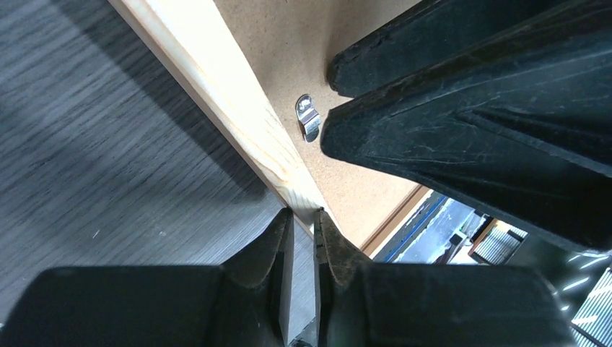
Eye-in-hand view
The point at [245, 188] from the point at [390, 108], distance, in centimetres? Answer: approx 7.8 centimetres
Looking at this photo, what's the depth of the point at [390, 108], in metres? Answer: Somewhere near 0.074 metres.
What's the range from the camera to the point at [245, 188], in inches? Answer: It's 5.2 inches away.
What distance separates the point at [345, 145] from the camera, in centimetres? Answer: Roughly 8.5 centimetres.
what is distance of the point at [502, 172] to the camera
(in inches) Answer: Roughly 3.4 inches.
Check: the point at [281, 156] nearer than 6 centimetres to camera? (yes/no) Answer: no
